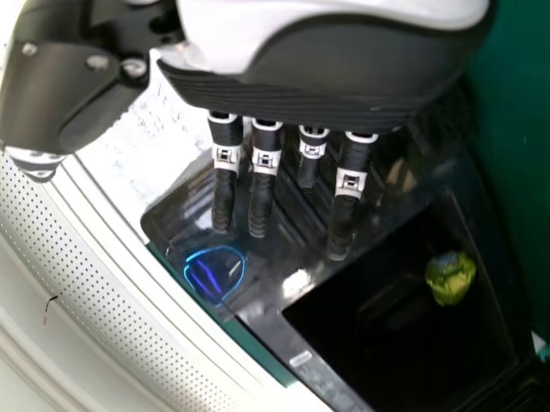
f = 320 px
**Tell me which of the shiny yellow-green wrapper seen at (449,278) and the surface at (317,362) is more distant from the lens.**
The shiny yellow-green wrapper seen at (449,278).

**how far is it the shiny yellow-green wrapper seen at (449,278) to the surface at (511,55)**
23.7cm.

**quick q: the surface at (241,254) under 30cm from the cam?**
Yes.

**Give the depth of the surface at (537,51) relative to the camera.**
13.5cm.

